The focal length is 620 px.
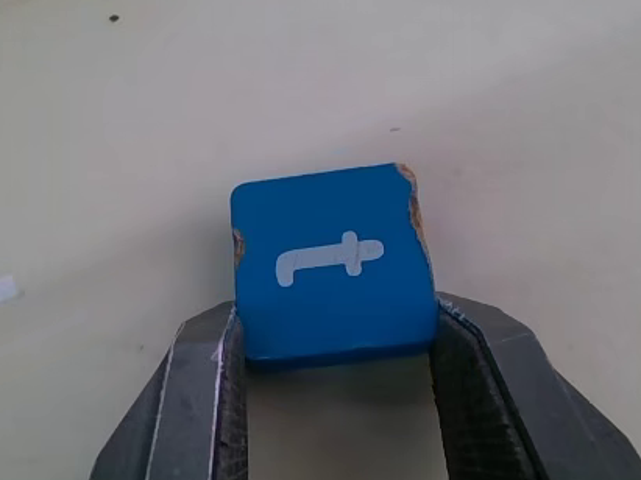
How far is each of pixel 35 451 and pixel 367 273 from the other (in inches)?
2.36

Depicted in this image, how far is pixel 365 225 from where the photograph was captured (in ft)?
0.324

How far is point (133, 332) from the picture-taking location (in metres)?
0.104

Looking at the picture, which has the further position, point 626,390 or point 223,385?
point 626,390

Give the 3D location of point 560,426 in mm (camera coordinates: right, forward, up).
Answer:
(25, 64, -19)

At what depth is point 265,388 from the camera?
10.0 centimetres

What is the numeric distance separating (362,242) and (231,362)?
0.099 feet

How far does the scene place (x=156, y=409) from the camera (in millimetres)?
67

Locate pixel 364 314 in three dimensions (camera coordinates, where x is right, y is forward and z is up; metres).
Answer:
(0.006, 0.092, -0.011)

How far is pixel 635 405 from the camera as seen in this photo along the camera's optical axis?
0.098 m

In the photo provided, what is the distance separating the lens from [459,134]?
0.121 metres

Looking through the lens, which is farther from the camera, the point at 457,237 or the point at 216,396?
the point at 457,237

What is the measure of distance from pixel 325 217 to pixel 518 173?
0.134 ft

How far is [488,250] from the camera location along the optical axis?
0.111 metres

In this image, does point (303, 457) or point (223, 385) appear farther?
point (303, 457)

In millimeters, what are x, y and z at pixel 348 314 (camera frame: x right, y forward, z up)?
(4, 92, -11)

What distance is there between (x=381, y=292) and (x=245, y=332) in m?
0.021

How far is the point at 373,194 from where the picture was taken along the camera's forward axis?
101 millimetres

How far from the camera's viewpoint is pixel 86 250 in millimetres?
110

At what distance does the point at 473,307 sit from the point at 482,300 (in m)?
0.018
